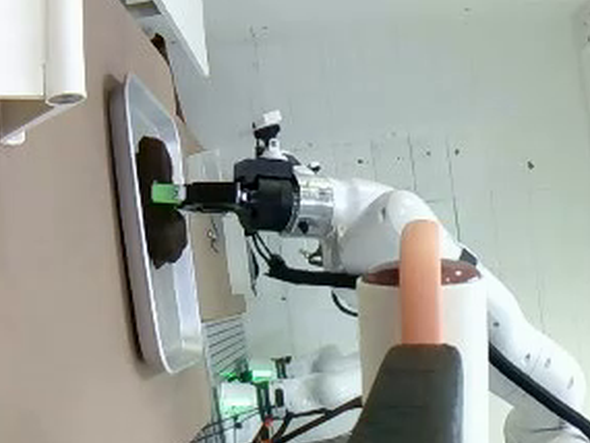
What depth does the camera see point (259,311) at? Reply in plain English. Answer: The photo places point (259,311) at a depth of 384 cm.
Point (216,386) is how far from the camera? Reply in plain English. Answer: Along the camera's viewing axis, point (216,386) is 217 cm out.
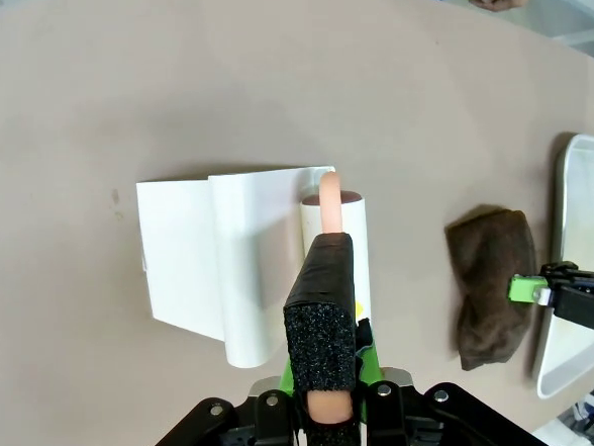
What depth does the camera see point (548,309) at? Reply in plain English. Answer: The photo places point (548,309) at a depth of 39 cm.
Point (470,82) is how far from the camera? Reply in plain English. Answer: Along the camera's viewing axis, point (470,82) is 31 cm out.
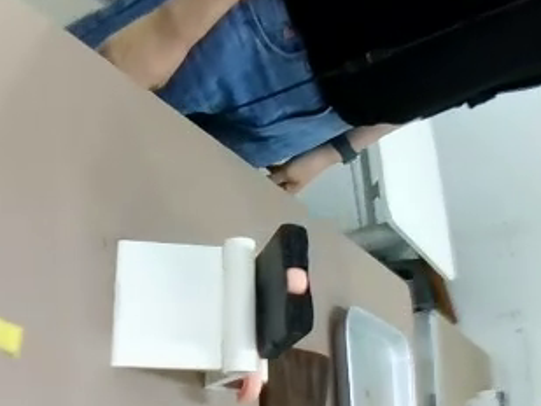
What depth does the camera see point (261,70) at? Reply in plain English. Answer: The photo places point (261,70) at a depth of 78 cm.
Point (81,112) is how far from the camera? Reply in plain English. Answer: Along the camera's viewing axis, point (81,112) is 50 cm out.
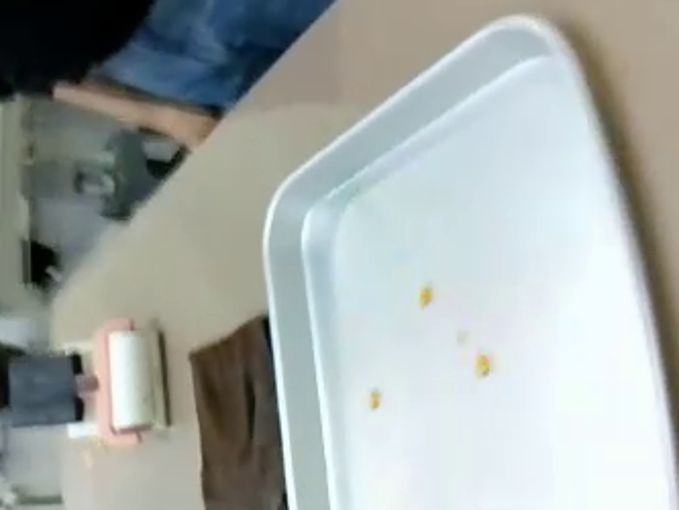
What depth does the camera see point (600,27) at? Reply in plain English. Answer: The photo places point (600,27) at a depth of 35 cm.
Point (604,72) is how far from the camera? Reply in plain English. Answer: Along the camera's viewing axis, point (604,72) is 35 cm out.
